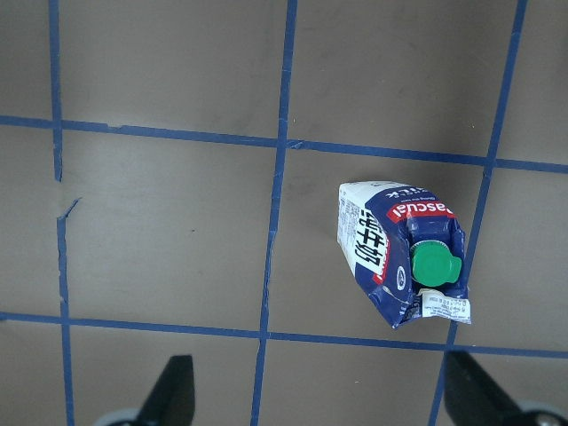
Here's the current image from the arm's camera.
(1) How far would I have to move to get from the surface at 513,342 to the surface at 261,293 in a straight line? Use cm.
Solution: ~33 centimetres.
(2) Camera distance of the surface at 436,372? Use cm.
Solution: ~54 centimetres.
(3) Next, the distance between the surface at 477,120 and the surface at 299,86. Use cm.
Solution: ~20 centimetres.
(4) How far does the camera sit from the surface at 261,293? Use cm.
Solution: ~50 centimetres.
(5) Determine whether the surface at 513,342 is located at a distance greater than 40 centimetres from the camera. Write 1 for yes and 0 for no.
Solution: 1
